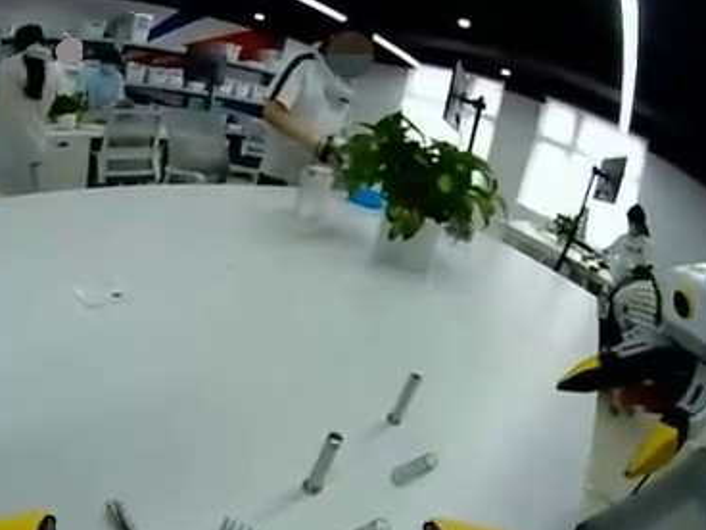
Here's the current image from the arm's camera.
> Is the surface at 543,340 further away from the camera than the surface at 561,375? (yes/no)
Yes.
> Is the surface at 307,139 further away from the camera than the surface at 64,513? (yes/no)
Yes.
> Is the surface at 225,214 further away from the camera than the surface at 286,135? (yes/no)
No.
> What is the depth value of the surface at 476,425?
Approx. 0.437 meters.
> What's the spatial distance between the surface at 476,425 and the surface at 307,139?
Approx. 1.306 meters.
